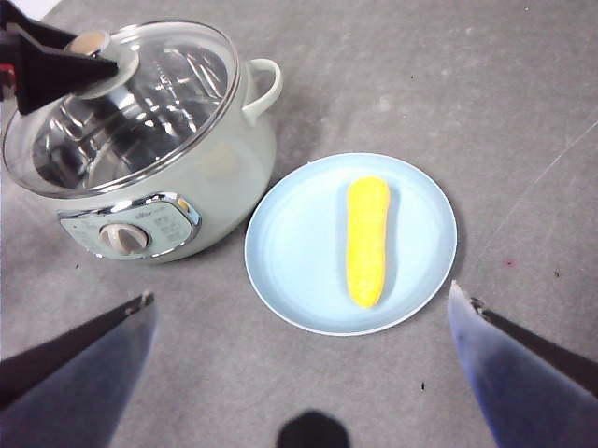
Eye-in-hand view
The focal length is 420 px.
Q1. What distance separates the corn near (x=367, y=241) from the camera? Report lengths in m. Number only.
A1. 0.375

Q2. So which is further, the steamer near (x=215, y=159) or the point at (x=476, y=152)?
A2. point at (x=476, y=152)

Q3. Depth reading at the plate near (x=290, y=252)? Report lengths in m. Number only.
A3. 0.423

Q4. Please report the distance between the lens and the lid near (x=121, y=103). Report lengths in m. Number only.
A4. 0.484

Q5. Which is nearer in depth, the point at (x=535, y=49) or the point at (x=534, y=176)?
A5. point at (x=534, y=176)

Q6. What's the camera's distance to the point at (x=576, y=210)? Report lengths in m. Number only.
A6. 0.387

